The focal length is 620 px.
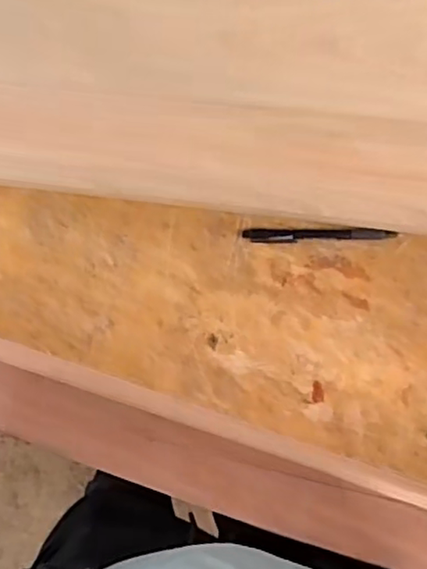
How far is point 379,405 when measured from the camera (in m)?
0.56

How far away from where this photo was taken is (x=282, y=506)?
0.55 m

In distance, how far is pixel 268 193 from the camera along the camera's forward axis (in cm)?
51.4

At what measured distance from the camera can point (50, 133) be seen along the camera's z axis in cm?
56.0

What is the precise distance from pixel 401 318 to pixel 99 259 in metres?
0.28

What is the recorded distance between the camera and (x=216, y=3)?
49.3cm

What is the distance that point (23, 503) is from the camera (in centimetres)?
132.2

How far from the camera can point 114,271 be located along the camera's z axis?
572 mm

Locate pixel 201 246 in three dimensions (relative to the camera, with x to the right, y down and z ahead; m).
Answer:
(-0.011, -0.035, 0.567)

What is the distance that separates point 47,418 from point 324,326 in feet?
0.87

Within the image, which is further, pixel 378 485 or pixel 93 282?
pixel 93 282

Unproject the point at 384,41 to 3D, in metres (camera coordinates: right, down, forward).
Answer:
(0.132, -0.189, 0.497)

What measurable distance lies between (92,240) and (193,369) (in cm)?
15.2

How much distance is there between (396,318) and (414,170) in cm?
13.1

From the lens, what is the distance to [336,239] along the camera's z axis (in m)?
0.56

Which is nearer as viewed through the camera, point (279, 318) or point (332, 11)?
point (332, 11)

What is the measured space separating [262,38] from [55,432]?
381 mm

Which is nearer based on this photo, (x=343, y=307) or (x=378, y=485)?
(x=378, y=485)

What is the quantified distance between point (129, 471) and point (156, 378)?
0.09m

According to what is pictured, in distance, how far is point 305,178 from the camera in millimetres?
512

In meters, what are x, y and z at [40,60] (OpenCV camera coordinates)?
(-0.152, -0.196, 0.540)
